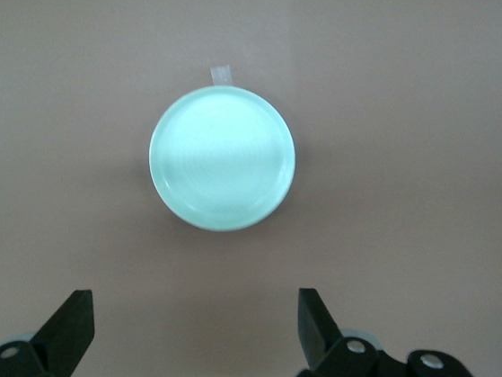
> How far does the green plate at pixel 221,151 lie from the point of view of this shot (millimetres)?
450 millimetres
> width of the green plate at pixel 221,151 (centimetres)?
18.6 centimetres
